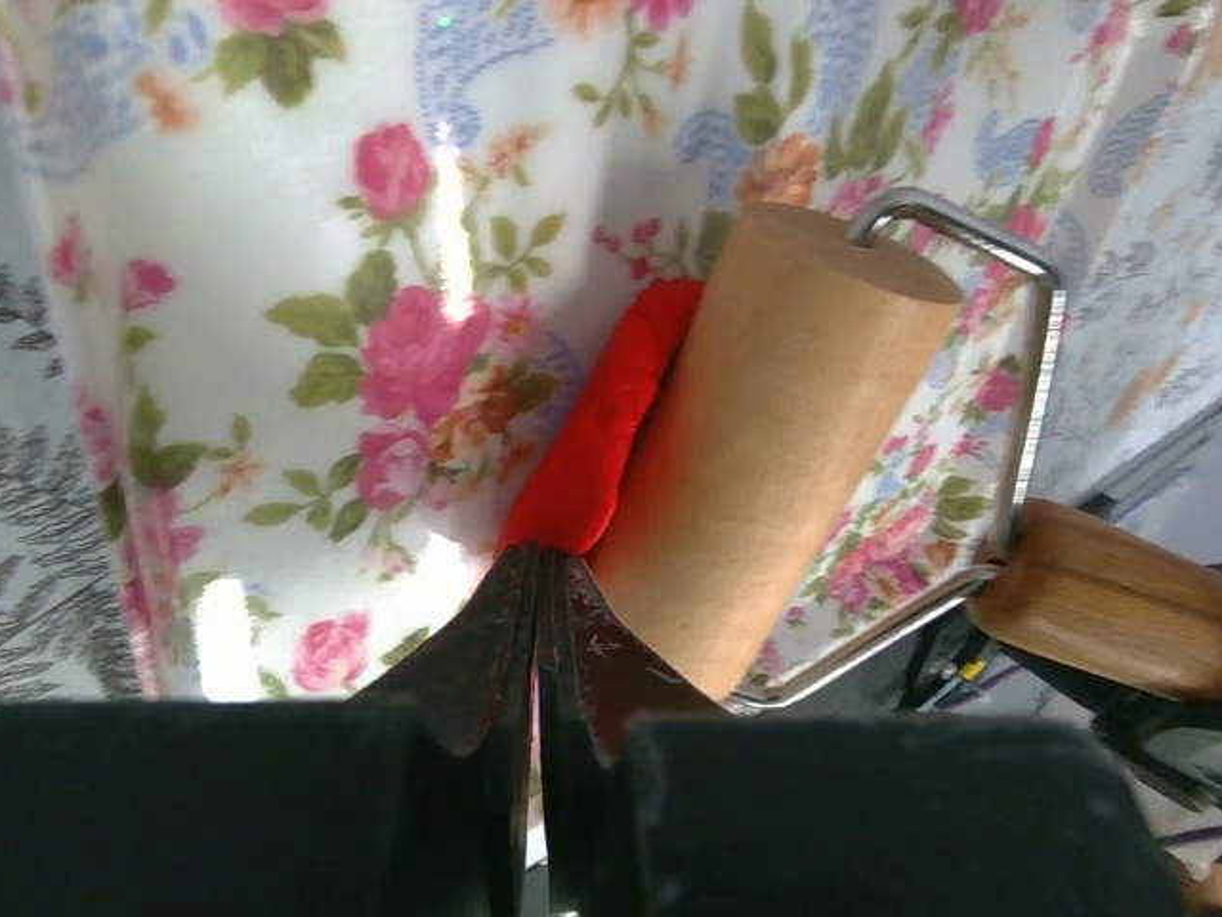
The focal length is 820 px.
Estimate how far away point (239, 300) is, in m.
0.12
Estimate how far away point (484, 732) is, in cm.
6.8
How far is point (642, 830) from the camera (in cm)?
3.1
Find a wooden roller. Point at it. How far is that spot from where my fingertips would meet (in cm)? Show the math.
Where the fingertips would meet: pixel (545, 571), depth ≈ 14.9 cm
Wooden roller: pixel (1102, 602), depth ≈ 14.7 cm
Ahead = object depth − fingertip depth = 14.7 − 14.9 = -0.2 cm
Right of the fingertips ≈ 10.0 cm
Down from the fingertips ≈ 0.6 cm
Distance = √(ahead² + right² + down²) = √((-0.2)² + 10.0² + 0.6²) = 10.0 cm
